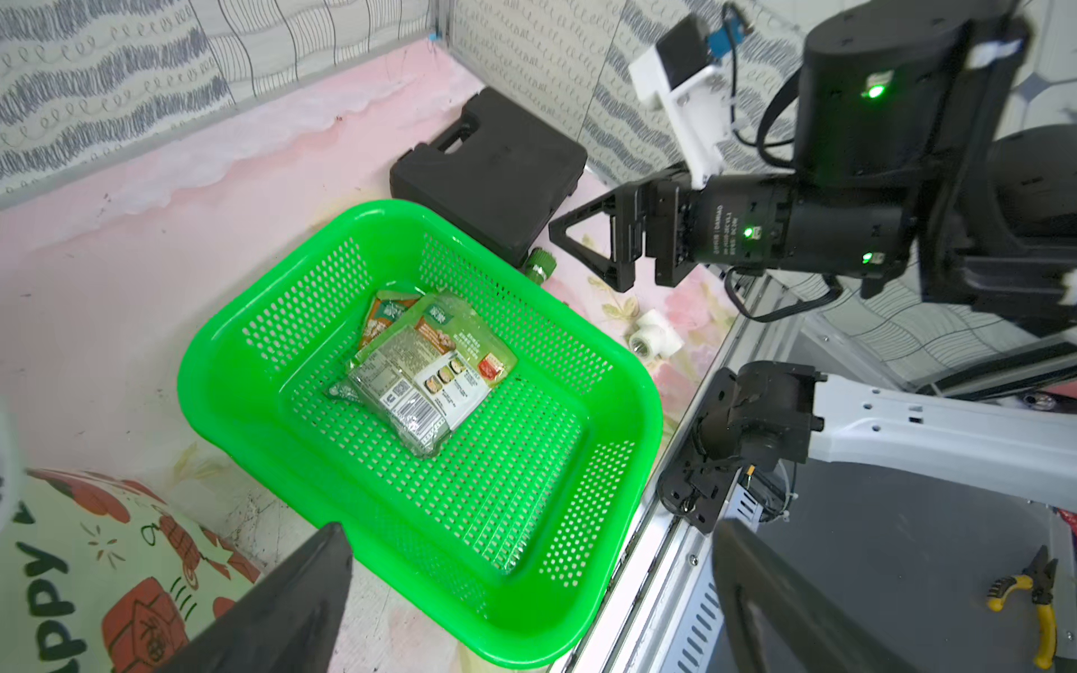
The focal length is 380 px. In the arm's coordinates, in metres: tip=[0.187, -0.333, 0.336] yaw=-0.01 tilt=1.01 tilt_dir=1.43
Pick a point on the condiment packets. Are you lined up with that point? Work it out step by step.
Condiment packets: pixel (419, 379)
Going straight down, the gripper lands at: (463, 557)
Error right in the picture: about -0.062 m
Error up in the picture: about 0.151 m
Picture right, in the arm's axes = (cos(yaw), sin(yaw)) = (cos(-0.01), sin(-0.01)) = (1.000, -0.010)
Picture up, in the arm's axes = (-sin(yaw), cos(yaw)) = (0.010, 1.000)
Move = error right * picture right + error up * picture up = -0.062 * (1.000, -0.010) + 0.151 * (0.010, 1.000) = (-0.060, 0.152) m
New position = tip + move = (0.187, -0.333) + (-0.060, 0.152) = (0.127, -0.181) m
Distance to move = sqrt((-0.060)^2 + 0.152^2) = 0.163 m
Lined up (within 0.02 m)? 0.163 >= 0.02, so no
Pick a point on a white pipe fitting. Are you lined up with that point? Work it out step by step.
White pipe fitting: pixel (653, 338)
Going straight down, the gripper lands at: (463, 557)
Error right in the picture: about 0.218 m
Error up in the picture: about 0.228 m
Picture right, in the arm's axes = (cos(yaw), sin(yaw)) = (cos(-0.01), sin(-0.01)) = (1.000, -0.010)
Picture up, in the arm's axes = (-sin(yaw), cos(yaw)) = (0.010, 1.000)
Move = error right * picture right + error up * picture up = 0.218 * (1.000, -0.010) + 0.228 * (0.010, 1.000) = (0.220, 0.226) m
New position = tip + move = (0.187, -0.333) + (0.220, 0.226) = (0.407, -0.107) m
Distance to move = sqrt(0.220^2 + 0.226^2) = 0.315 m
Lined up (within 0.02 m)? 0.315 >= 0.02, so no
